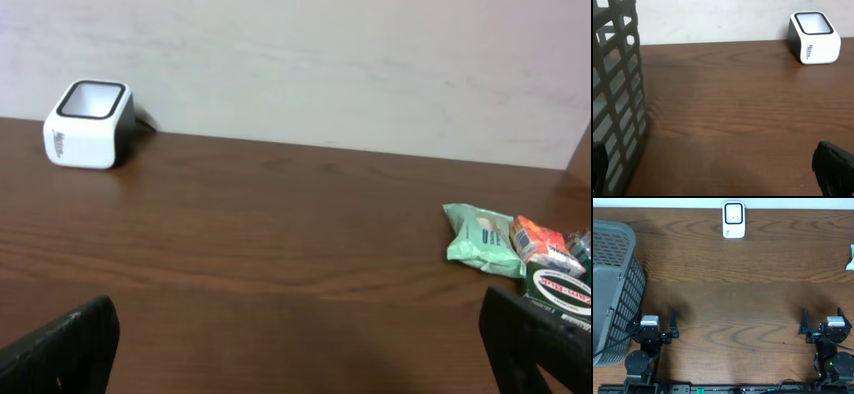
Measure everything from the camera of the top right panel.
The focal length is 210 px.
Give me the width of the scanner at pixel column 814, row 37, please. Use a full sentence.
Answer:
For the scanner at pixel column 814, row 37, the width is 5.0 inches.
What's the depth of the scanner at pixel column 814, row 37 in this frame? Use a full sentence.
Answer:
Seen from the camera, the scanner at pixel column 814, row 37 lies at a depth of 18.2 inches.
